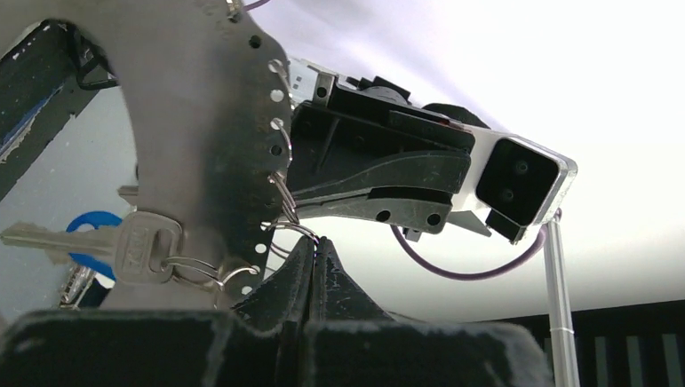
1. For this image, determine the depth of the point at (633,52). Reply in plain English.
I'd estimate 70.6 cm.
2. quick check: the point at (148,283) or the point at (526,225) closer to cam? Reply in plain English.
Pretty sure it's the point at (148,283).
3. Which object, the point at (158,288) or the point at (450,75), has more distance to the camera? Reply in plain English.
The point at (450,75) is the more distant one.
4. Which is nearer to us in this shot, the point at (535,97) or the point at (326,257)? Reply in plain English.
It looks like the point at (326,257) is nearer.
